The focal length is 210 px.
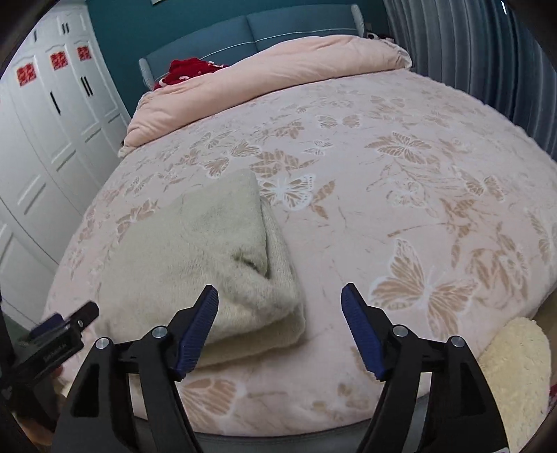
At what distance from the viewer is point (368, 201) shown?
0.285 m

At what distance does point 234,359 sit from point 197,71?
147.2cm

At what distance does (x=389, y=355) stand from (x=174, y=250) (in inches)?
8.52

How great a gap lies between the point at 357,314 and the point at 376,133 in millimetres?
456

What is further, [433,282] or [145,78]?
[145,78]

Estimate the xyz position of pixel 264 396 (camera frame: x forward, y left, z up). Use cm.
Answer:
(16.3, 1.5, -15.4)

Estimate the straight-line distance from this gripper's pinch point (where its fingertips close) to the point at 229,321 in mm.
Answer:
54

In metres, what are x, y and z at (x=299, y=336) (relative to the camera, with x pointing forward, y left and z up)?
(0.174, -0.017, -0.089)

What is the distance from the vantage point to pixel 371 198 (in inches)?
11.35

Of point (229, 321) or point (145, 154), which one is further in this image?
point (145, 154)

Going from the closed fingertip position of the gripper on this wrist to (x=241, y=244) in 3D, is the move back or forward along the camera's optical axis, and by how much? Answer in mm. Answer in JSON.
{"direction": "forward", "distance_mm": 54}

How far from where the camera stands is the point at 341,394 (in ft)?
0.501

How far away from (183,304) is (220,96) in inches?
37.03

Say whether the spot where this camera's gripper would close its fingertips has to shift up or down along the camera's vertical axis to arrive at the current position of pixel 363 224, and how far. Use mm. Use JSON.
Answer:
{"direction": "up", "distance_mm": 49}

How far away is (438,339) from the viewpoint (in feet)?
0.499

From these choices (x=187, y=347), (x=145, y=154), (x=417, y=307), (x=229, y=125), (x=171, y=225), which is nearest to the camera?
(x=187, y=347)

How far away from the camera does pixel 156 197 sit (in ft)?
1.474

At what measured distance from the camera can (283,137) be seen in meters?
0.479

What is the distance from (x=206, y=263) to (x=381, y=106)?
0.669 meters

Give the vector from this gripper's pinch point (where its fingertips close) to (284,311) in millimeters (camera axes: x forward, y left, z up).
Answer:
(17, -2, -18)

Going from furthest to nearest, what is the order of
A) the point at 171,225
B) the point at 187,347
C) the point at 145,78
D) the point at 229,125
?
the point at 145,78
the point at 229,125
the point at 171,225
the point at 187,347

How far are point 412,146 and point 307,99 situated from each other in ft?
1.540

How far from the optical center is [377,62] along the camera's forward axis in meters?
0.884

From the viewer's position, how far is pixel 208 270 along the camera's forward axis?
7.13 inches

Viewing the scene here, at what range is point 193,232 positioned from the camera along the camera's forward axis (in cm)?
22.5

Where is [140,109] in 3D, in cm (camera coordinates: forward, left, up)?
(87.4, 78.4, 70.1)

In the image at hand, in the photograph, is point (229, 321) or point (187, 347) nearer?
point (187, 347)
